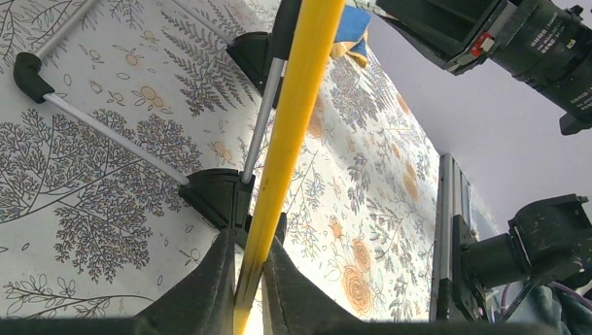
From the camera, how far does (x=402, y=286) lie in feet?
1.39

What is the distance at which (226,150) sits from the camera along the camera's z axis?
297mm

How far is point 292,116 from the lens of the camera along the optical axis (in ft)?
0.28

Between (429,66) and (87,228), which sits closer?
(87,228)

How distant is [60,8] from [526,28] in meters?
0.34

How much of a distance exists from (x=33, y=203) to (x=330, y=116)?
347 millimetres

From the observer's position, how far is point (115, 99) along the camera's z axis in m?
0.23

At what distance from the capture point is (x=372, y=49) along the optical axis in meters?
0.79

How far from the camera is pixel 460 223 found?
0.63 m

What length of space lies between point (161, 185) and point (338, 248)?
0.18m

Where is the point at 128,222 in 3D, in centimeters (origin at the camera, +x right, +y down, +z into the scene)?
(-8.5, 2.8, 20.4)

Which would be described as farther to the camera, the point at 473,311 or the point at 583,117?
the point at 473,311

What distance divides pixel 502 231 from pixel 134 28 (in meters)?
0.83

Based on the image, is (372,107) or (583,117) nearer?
(583,117)

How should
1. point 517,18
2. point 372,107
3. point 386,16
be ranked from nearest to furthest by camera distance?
1. point 517,18
2. point 386,16
3. point 372,107

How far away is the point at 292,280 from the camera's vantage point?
9.7cm

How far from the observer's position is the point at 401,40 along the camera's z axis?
77.2 cm

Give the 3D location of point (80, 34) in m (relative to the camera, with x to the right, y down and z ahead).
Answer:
(-0.126, -0.078, 0.235)

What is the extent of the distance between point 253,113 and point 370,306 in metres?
0.19

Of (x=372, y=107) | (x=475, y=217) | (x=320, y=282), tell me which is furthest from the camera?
(x=475, y=217)

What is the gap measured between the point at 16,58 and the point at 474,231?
2.130ft

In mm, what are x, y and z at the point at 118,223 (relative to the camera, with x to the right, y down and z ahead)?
(-88, 28, 198)

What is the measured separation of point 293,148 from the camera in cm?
9.0
